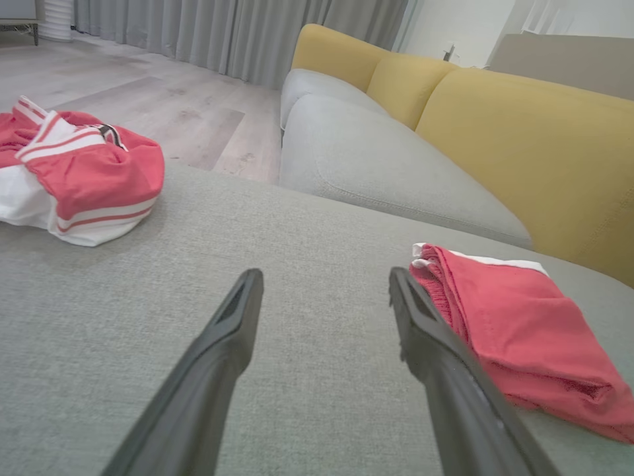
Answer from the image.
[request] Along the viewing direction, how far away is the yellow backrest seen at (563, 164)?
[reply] 76.0 cm.
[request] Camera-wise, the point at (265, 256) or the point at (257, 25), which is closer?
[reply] The point at (265, 256).
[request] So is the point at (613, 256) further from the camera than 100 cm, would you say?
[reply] No.
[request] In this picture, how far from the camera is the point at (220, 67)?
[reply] 334.6 cm.
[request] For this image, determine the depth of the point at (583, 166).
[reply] 70.5 cm.
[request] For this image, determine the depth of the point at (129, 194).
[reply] 23.7 cm.
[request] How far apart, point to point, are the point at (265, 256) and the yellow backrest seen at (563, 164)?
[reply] 82.5 cm.
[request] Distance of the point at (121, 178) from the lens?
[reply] 23.3 cm.
